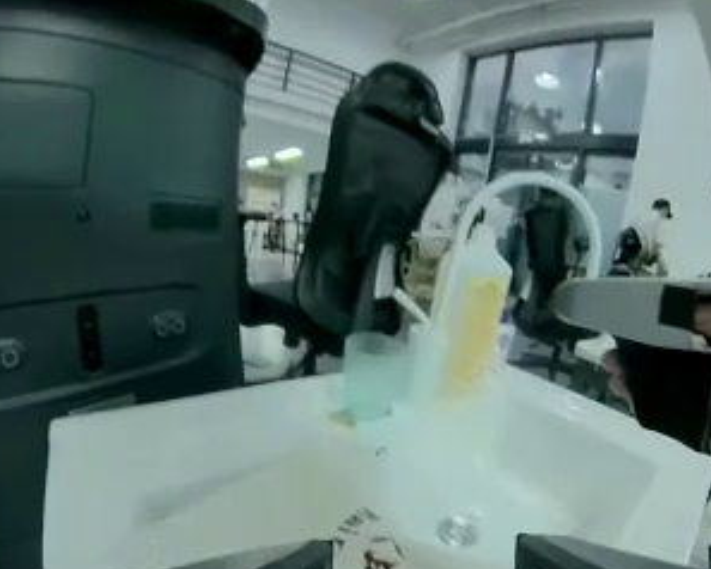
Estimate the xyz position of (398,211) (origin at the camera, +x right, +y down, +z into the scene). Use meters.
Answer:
(0.126, -0.223, 1.105)

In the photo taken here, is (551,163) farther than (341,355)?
Yes

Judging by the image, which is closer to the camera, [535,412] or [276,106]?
[535,412]

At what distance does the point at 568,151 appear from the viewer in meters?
4.45

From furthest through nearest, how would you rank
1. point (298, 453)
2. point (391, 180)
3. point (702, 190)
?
1. point (702, 190)
2. point (391, 180)
3. point (298, 453)

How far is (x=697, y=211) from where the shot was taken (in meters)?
2.95

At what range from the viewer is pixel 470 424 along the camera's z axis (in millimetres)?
468

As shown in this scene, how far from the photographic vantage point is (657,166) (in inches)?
130.35

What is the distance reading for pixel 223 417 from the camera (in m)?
0.39

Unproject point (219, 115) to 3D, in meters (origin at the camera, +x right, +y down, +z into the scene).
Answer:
(-0.212, -0.261, 0.552)

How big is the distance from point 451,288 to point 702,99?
4919mm

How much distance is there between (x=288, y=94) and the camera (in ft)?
17.59

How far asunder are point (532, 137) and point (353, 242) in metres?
5.06

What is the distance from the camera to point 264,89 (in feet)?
17.03

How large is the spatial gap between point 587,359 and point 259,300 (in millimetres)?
1011

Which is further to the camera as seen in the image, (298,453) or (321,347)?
(321,347)

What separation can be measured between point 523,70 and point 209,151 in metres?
6.05

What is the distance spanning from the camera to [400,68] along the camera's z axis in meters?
0.94

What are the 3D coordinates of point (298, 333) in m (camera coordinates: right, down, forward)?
(-0.166, 0.137, 1.039)

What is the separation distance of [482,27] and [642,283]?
6.43 metres

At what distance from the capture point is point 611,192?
3.98 metres

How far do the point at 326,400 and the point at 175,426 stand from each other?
186mm

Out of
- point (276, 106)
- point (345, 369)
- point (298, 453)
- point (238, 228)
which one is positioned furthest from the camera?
point (276, 106)
